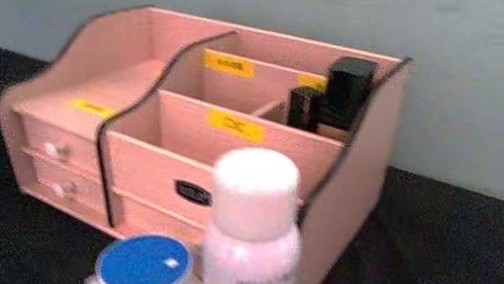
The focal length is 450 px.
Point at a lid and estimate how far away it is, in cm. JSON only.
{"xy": [141, 270], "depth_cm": 25.5}
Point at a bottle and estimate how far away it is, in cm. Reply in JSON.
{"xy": [253, 238], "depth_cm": 18.2}
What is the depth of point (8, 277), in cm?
32.0
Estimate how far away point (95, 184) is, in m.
0.363
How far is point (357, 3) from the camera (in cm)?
45.0
